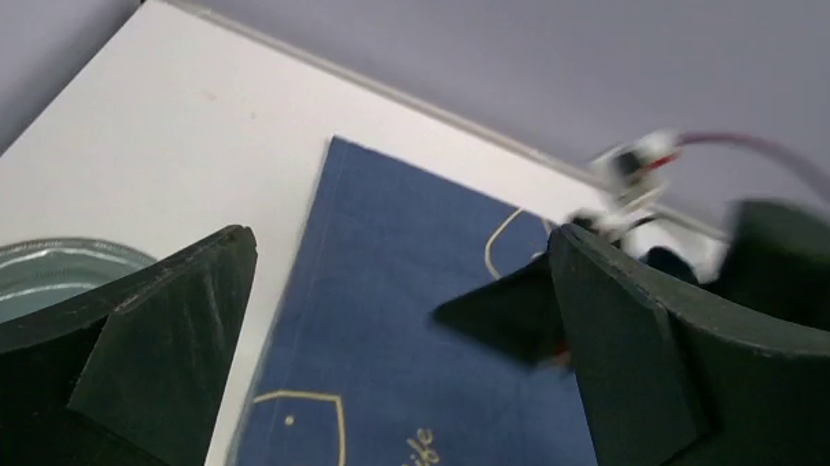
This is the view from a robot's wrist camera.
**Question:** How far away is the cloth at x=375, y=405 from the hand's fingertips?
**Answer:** 383 mm

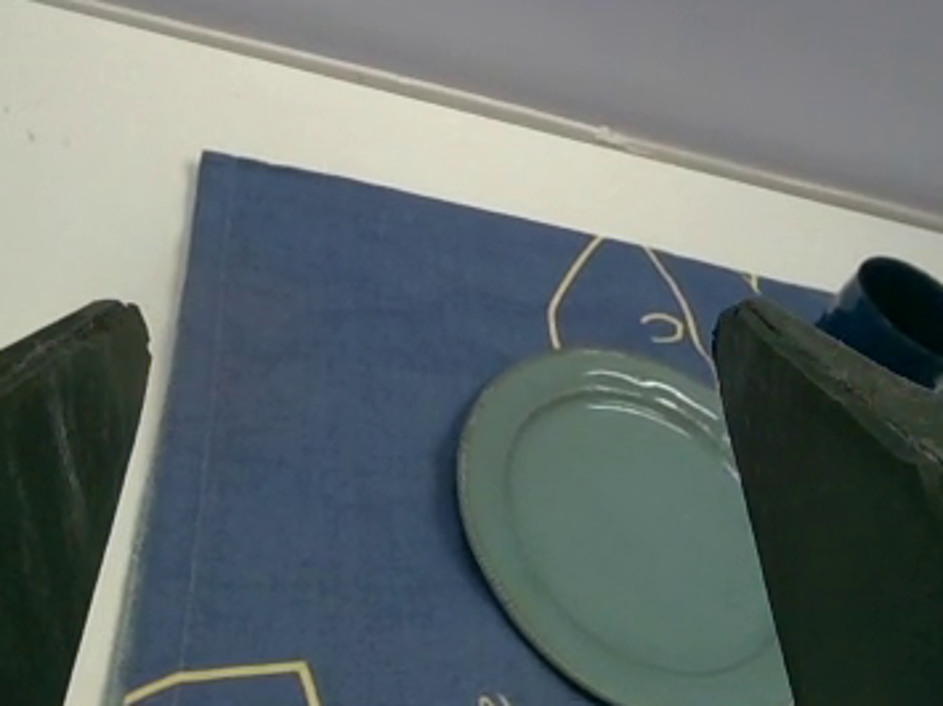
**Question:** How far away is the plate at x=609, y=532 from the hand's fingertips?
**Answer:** 423 mm

